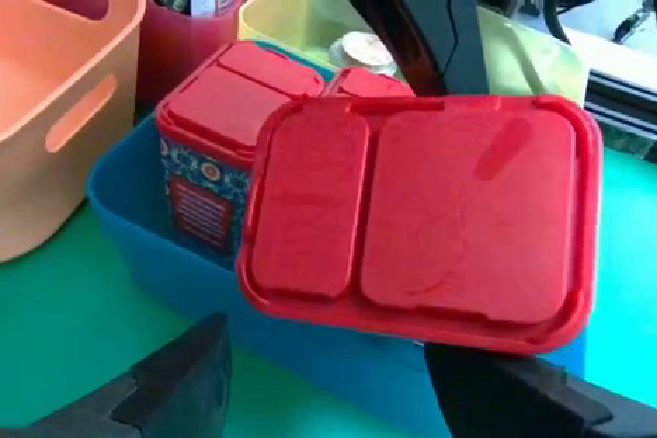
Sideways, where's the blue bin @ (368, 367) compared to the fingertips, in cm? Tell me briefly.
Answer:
Looks like 1.6 cm right.
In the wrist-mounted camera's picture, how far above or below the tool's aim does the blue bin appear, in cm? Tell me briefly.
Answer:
That's 3.9 cm down, gripper frame.
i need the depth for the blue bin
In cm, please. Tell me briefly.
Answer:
Maybe 16.2 cm.
